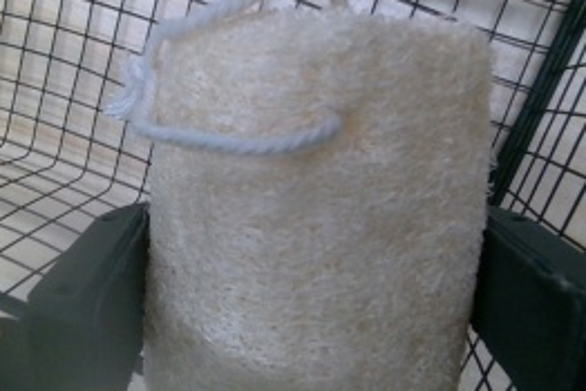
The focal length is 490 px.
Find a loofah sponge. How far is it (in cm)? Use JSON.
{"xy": [318, 242], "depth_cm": 6.9}
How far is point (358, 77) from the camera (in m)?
0.064
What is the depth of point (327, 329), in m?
0.072
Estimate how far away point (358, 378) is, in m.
0.074
